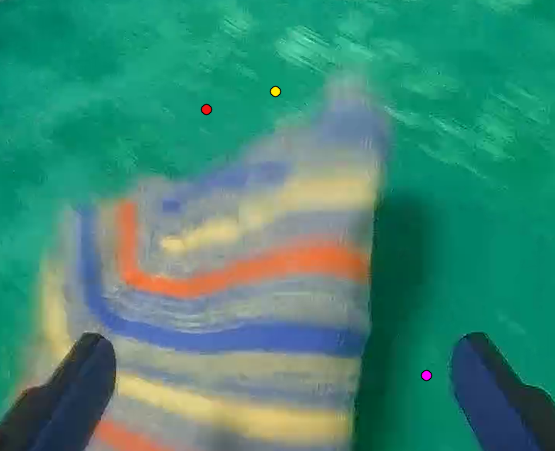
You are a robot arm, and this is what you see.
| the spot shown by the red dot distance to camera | 364 mm |
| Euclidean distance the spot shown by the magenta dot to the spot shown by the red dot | 261 mm |
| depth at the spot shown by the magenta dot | 189 mm |
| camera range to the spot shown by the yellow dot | 348 mm |
